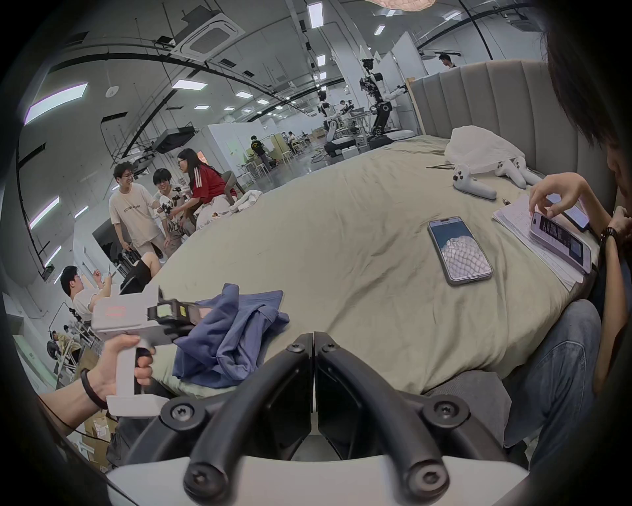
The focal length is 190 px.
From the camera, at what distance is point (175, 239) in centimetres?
173.0

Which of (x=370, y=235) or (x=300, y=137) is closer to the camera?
(x=370, y=235)

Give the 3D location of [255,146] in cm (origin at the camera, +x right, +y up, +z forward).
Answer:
(-219.4, 388.9, 587.1)

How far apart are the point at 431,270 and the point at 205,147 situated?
8066 mm

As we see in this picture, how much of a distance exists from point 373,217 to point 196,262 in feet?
2.402

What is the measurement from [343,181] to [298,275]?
0.494 metres

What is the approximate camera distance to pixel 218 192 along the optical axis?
4.975 ft

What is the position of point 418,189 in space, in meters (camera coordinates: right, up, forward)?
(0.272, 0.171, 0.431)

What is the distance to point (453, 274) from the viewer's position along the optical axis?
21.8 centimetres

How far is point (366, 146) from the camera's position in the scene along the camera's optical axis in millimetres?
3323

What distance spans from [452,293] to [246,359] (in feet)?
0.947

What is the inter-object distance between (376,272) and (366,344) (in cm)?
12.2

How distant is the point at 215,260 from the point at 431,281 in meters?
0.655

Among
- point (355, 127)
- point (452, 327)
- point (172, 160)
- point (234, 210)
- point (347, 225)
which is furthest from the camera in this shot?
point (172, 160)

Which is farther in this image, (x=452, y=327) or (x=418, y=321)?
(x=418, y=321)

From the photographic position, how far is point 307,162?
15.052 ft

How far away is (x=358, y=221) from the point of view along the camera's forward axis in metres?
0.429

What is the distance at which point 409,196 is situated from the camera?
424mm

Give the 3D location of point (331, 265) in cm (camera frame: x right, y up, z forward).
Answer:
(2.9, -2.1, 34.9)

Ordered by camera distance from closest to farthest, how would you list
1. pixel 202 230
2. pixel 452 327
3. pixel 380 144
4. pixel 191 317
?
1. pixel 452 327
2. pixel 191 317
3. pixel 202 230
4. pixel 380 144

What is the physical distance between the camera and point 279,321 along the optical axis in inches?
10.64

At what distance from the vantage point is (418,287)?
237 mm
